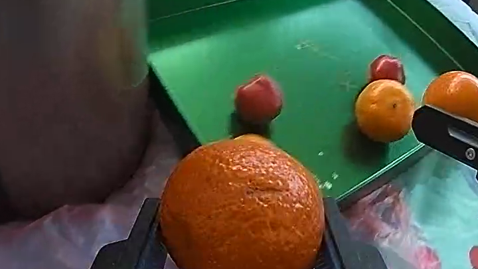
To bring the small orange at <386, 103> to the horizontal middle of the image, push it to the left.
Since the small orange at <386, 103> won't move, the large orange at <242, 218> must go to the right in the image to meet it.
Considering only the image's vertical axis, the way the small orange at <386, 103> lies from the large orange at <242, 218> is up.
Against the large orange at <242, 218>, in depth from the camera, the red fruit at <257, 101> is farther.
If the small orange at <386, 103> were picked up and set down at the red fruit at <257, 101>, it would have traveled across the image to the left.
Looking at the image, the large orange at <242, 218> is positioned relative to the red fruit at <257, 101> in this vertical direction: down.
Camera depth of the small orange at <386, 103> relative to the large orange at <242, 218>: farther.
